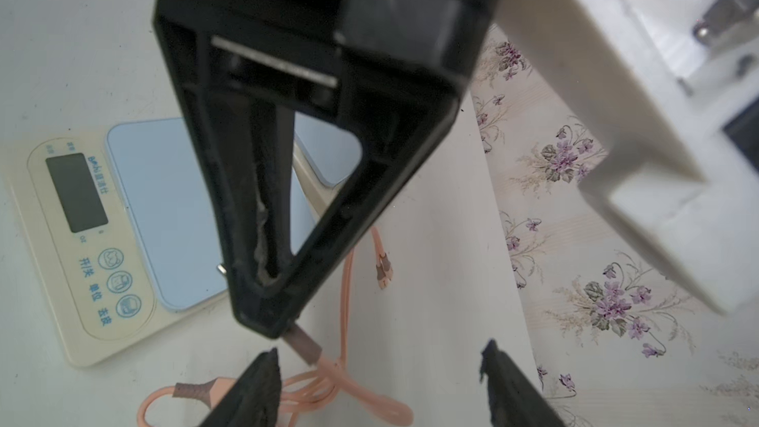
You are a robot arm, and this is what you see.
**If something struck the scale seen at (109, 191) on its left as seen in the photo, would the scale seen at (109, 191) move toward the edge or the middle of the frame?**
the middle

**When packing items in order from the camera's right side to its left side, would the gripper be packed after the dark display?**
no

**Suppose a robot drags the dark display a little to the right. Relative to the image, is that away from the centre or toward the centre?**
toward the centre

